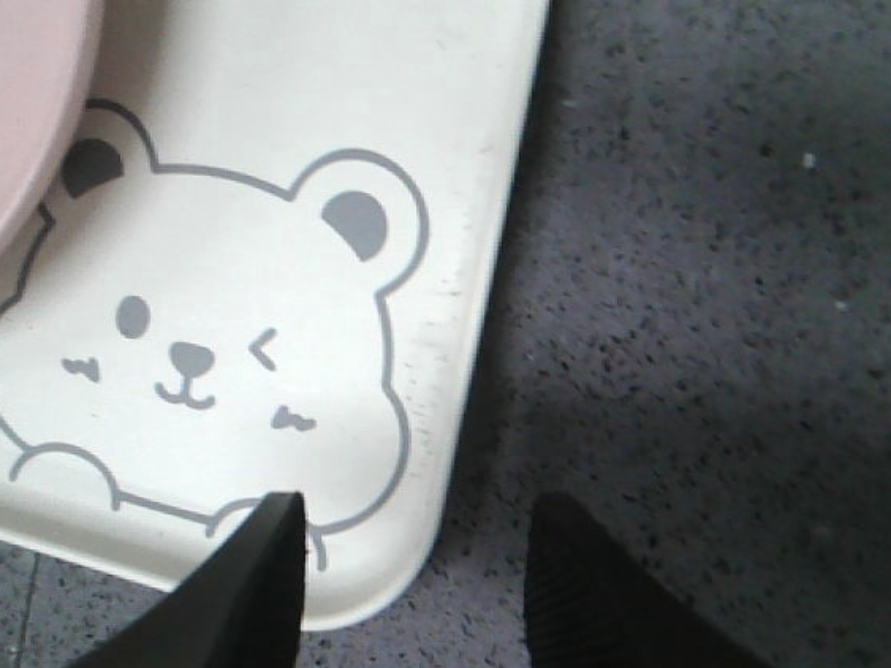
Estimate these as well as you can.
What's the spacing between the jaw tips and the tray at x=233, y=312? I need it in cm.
Around 9.2 centimetres

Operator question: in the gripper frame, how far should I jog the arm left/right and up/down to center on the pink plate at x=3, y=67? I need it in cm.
Left: 10.2 centimetres and up: 6.8 centimetres

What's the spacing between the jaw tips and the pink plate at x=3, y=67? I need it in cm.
Around 16.2 centimetres

